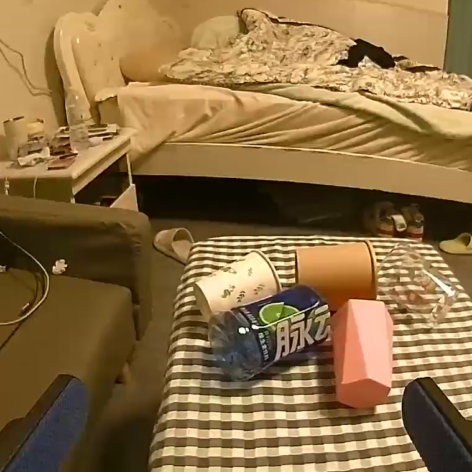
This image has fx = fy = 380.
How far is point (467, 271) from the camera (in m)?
1.43
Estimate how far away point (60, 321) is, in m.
0.72
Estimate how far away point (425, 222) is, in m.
1.69
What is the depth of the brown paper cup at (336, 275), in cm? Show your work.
Physical size ≈ 9.0 cm
Opposite edges: (296, 280), (376, 272)
Size in the image = √((376 - 296)² + (280 - 272)²) = 80 px
Distance from the camera = focal length × physical size / size in the image = 380 × 9.0 / 80 = 42.8 cm
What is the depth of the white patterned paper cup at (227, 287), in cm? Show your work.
Physical size ≈ 9.0 cm
Opposite edges: (197, 301), (273, 268)
Size in the image = √((273 - 197)² + (301 - 268)²) = 83 px
Distance from the camera = focal length × physical size / size in the image = 380 × 9.0 / 83 = 41.2 cm
